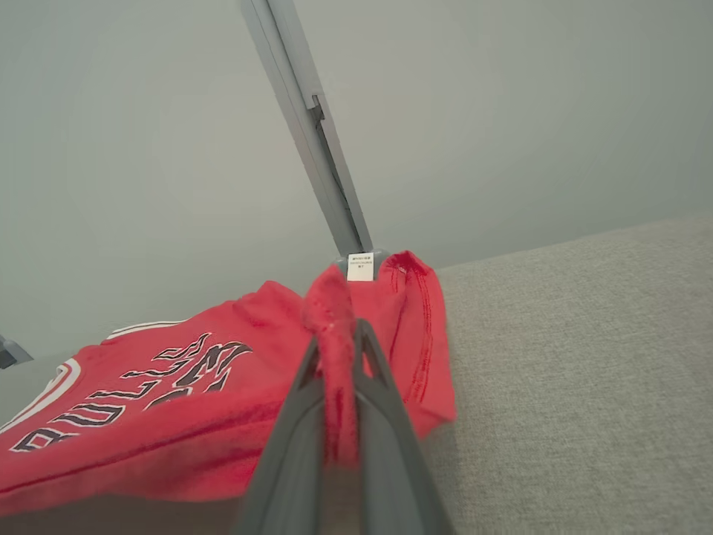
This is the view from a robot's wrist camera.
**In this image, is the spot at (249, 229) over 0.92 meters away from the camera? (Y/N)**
N

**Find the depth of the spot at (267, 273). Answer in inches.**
27.3 inches

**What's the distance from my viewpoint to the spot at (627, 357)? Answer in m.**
0.192 meters

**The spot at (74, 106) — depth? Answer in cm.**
56.9 centimeters

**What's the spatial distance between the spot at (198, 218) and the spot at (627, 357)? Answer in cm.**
63.7 centimeters

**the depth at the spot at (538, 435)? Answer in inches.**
6.6 inches

